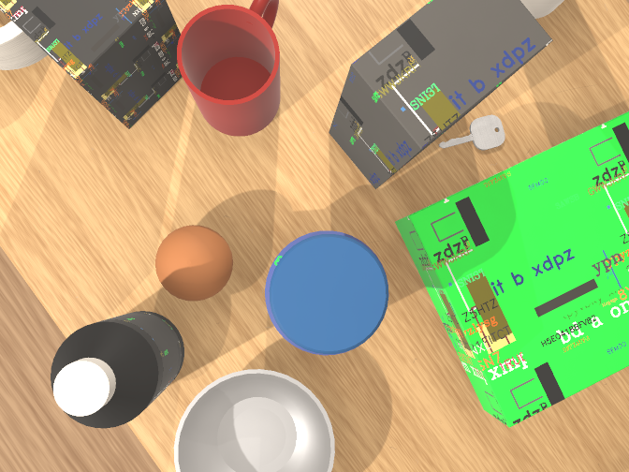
Question: Please give distance of the point at 189,294 from the box at pixel 107,47. [metres] Just the number.
Answer: 0.175

Question: Roughly how far is the point at 528,228 from the bottle at pixel 116,368 in the actual scene in metres? Just the number.
Answer: 0.296

Question: How far is the bottle at pixel 116,368 from me, looking through this camera in metres? Just the number.
Answer: 0.362

Question: Which one's further back, the point at 175,291 or the box at pixel 107,47?
Answer: point at 175,291

